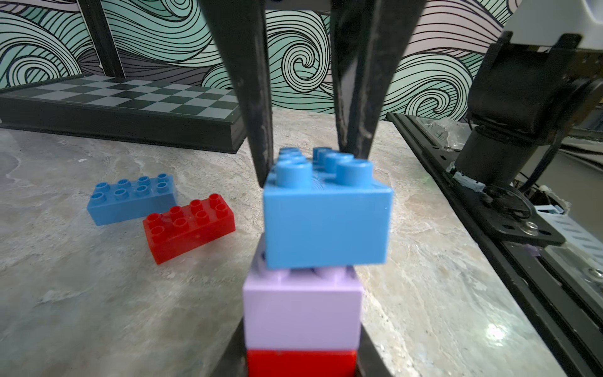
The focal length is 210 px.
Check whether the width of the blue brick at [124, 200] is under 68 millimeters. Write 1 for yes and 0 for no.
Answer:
1
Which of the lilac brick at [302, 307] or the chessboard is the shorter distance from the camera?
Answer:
lilac brick
